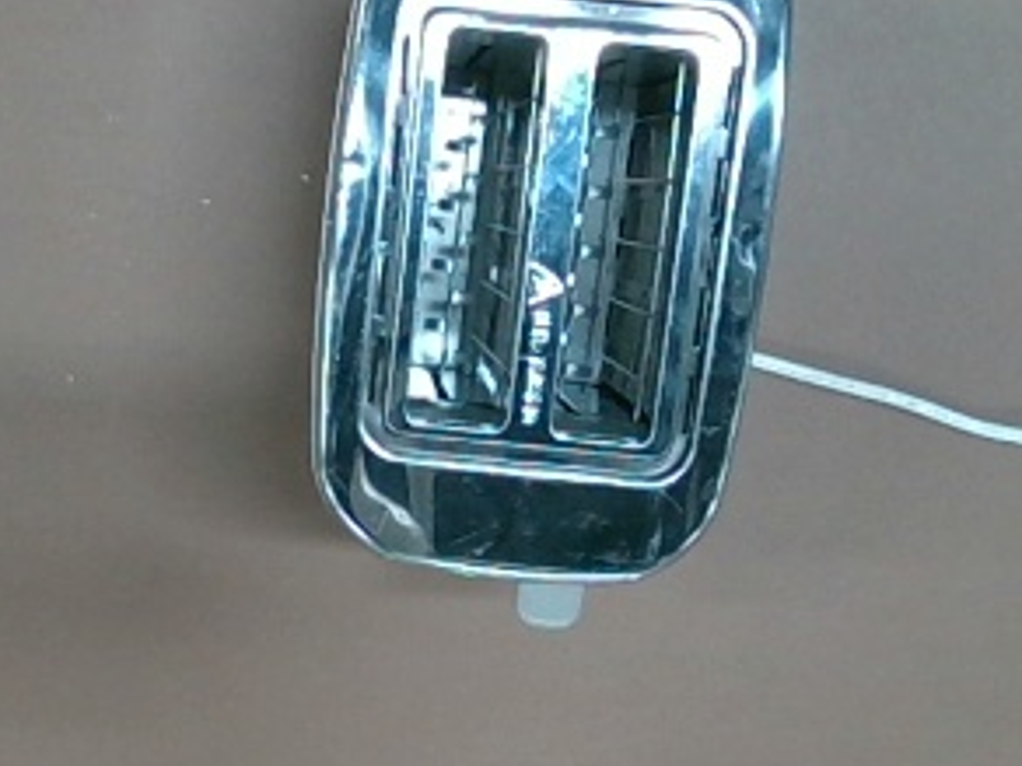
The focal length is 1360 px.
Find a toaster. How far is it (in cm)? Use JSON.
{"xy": [554, 260], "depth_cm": 47.6}
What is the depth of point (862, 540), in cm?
67.2
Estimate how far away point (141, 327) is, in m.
0.660
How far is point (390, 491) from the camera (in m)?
0.487
